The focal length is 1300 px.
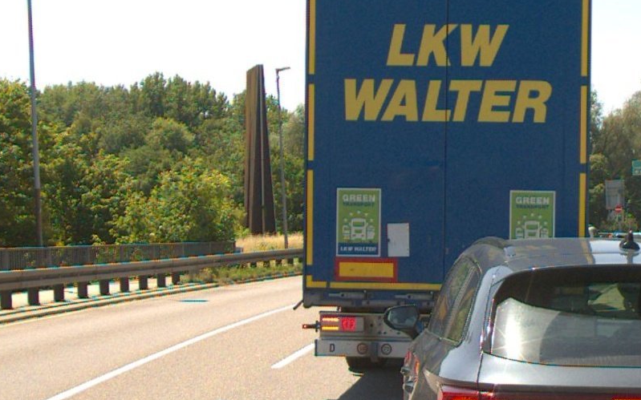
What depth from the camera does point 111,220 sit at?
153 ft

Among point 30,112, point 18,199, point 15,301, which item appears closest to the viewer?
point 15,301

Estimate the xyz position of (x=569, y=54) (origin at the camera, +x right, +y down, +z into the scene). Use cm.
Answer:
(220, -122, 1137)

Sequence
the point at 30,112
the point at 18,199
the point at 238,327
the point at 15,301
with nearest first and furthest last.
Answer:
1. the point at 238,327
2. the point at 15,301
3. the point at 18,199
4. the point at 30,112

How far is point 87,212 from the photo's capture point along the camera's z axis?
4615cm

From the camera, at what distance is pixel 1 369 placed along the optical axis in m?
14.1

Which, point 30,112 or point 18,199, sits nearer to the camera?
point 18,199

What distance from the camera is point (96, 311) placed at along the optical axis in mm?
24271

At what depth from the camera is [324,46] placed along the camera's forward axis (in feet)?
38.4

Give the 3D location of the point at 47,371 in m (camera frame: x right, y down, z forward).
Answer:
(-2.90, 1.75, 13.96)

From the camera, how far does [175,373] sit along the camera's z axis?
1377 centimetres

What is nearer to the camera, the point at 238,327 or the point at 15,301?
the point at 238,327

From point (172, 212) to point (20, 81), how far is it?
10.4 metres

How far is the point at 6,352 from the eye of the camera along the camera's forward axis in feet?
52.9

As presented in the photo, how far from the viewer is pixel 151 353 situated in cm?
1605

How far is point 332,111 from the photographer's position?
1169cm

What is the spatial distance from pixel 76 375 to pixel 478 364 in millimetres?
9679

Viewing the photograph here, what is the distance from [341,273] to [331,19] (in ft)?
7.14

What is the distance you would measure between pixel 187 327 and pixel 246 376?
725cm

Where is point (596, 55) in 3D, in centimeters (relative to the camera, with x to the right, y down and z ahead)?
(239, -119, 1114)

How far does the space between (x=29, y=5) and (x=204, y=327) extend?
1514 cm

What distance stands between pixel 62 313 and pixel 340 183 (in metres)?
13.2
